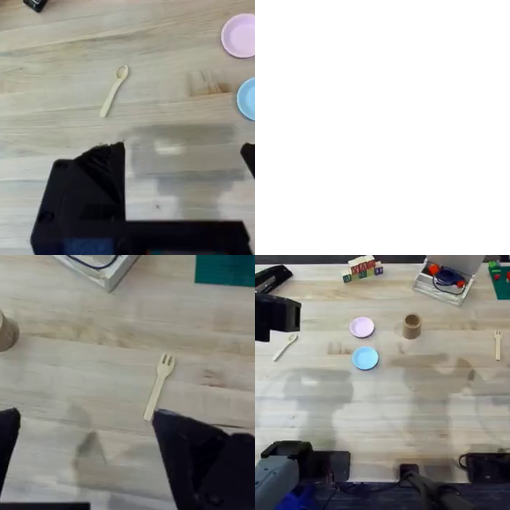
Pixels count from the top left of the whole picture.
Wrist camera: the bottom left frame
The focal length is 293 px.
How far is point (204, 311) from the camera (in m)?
0.48
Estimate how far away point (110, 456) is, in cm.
44.4
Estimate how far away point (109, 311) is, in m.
0.49
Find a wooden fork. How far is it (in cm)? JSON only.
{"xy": [156, 384], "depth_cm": 45.8}
